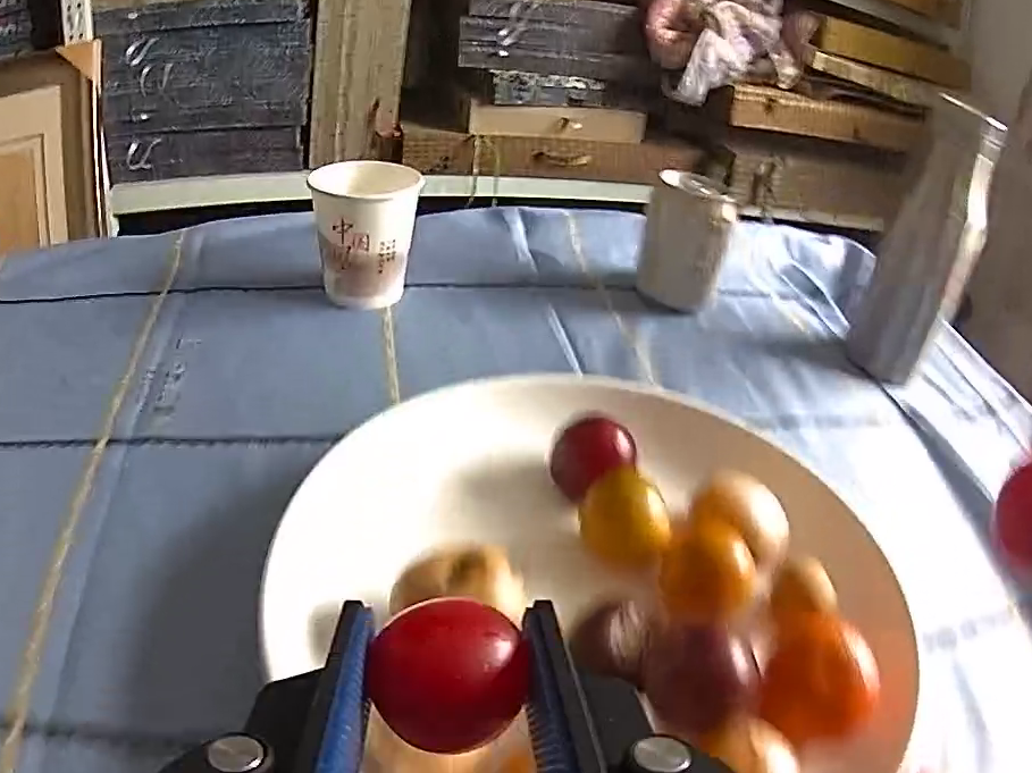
### Please work out how wide the red tomato at (445, 669) is. Report lengths in meters.
Roughly 0.026 m.

### Ignore everything else; how wide is the paper cup at (363, 203)? Report lengths in meters.
Roughly 0.059 m.

### Measure the silver bottle at (931, 244) to the paper cup at (363, 203), straight line. Report lengths in meters.
Roughly 0.378 m.

### From the camera, how far is the paper cup at (363, 203)? Report lengths in meters.
Roughly 0.396 m.

